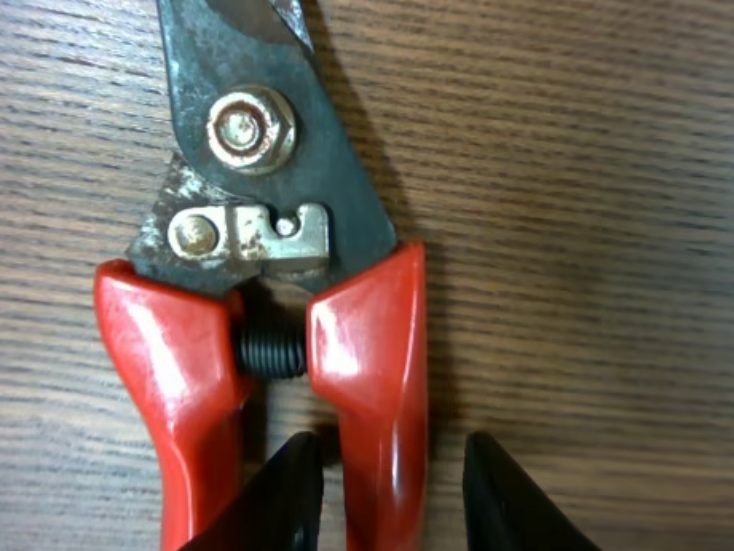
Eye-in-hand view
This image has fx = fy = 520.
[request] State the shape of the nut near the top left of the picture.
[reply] hexagonal
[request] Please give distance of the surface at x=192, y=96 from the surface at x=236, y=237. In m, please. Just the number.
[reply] 0.020
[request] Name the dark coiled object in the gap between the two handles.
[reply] a metal spring
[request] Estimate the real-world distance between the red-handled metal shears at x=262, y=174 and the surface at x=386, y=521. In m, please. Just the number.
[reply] 0.059
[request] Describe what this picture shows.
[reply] A hand tool with red handles and dark, worn metal parts lies on a brown wood-grain surface, with two black gripper fingertips at the bottom edge.
